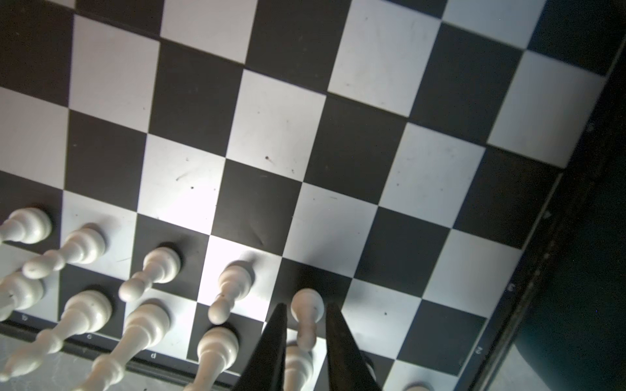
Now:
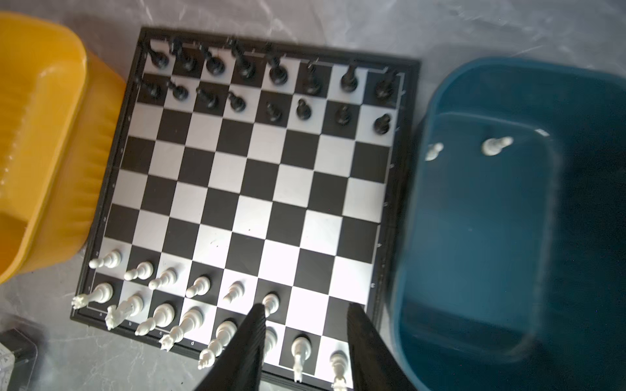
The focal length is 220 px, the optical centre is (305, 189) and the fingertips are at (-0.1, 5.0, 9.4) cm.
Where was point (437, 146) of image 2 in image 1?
out of view
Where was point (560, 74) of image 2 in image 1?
out of view
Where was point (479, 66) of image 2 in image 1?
out of view
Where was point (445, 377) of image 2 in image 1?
out of view
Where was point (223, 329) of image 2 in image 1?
[213, 349]
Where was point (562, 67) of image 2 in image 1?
out of view
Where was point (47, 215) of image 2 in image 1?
out of view
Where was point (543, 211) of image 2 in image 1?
out of view
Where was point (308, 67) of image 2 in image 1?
out of view
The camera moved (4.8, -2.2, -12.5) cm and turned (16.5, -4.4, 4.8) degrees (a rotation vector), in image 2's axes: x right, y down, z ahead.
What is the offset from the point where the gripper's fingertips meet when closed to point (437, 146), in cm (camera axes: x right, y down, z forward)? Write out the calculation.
Match in image 1: out of view, so can't triangulate
Depth ≈ 20.8 cm
Right of the camera ≈ 12.5 cm
Down from the camera ≈ -3.8 cm
From the fingertips = (right, down, depth) - fingertips = (12.5, -3.8, 20.8) - (-0.1, 5.0, 9.4) = (12.6, -8.8, 11.4) cm
Between the fingers? no
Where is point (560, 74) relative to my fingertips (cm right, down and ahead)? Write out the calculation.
Match in image 1: out of view, so can't triangulate
Depth ≈ 16.7 cm
Right of the camera ≈ 19.4 cm
Down from the camera ≈ -8.2 cm
From the fingertips = (right, down, depth) - fingertips = (19.4, -8.2, 16.7) - (-0.1, 5.0, 9.4) = (19.5, -13.2, 7.3) cm
Between the fingers? no
